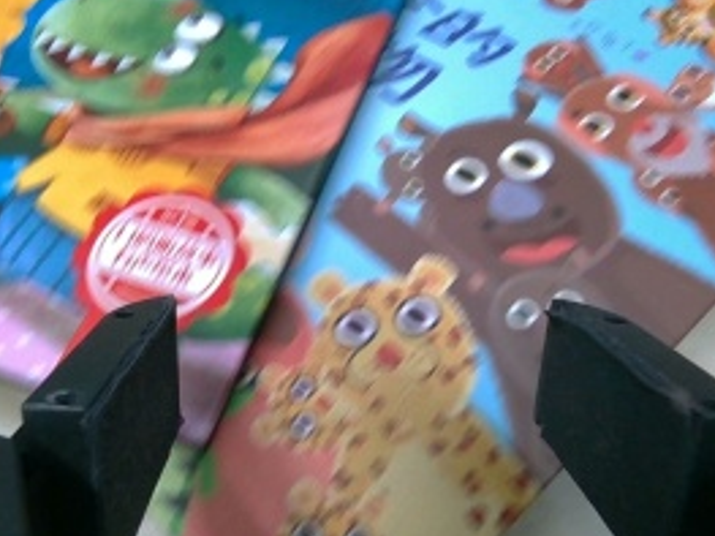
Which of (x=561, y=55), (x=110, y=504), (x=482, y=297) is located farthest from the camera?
(x=561, y=55)

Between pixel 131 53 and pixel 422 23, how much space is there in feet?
0.275

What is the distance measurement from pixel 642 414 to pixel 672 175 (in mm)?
97

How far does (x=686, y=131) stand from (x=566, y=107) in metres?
0.030

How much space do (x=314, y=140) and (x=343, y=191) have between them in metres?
0.015

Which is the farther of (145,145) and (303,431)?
(145,145)

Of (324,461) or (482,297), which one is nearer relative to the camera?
(324,461)

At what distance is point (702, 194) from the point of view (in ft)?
0.484

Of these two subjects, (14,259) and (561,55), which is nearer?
(14,259)

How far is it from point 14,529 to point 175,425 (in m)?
0.053

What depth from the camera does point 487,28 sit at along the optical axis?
7.03 inches

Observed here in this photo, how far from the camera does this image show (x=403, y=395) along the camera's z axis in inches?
4.59

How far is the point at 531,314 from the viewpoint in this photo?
0.128 metres

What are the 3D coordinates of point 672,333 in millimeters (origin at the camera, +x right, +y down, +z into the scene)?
(64, 14, 127)

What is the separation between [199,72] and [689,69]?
5.21 inches

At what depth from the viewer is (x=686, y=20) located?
0.183 m

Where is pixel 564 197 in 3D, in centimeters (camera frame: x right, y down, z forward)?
(4.8, -1.7, 14.5)

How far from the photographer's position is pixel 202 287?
0.124 m

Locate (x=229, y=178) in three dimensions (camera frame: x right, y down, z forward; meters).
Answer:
(-0.030, -0.021, 0.138)

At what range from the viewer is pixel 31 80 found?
0.150 meters

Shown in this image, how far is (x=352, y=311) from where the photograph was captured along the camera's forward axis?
0.126 meters

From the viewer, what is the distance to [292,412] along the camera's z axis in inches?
4.47

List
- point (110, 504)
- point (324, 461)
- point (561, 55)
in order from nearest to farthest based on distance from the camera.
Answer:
point (110, 504), point (324, 461), point (561, 55)
